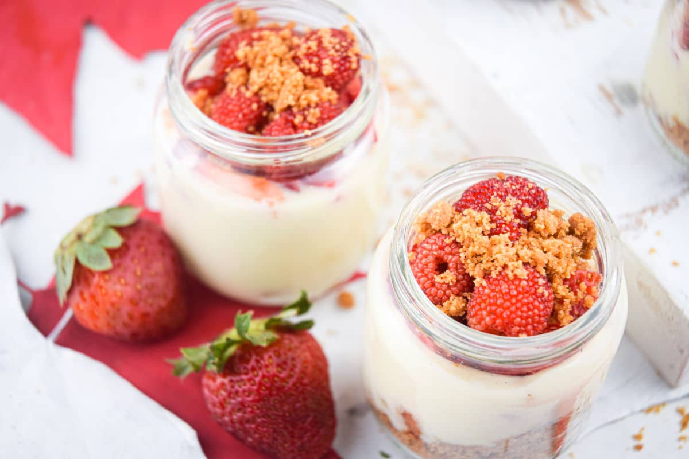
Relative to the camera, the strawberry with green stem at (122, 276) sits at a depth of 36 centimetres.
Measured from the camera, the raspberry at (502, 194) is 31 centimetres away.
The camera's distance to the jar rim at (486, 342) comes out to 29 centimetres.
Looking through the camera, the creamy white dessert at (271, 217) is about 35 centimetres away.
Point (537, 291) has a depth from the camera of 30 centimetres.
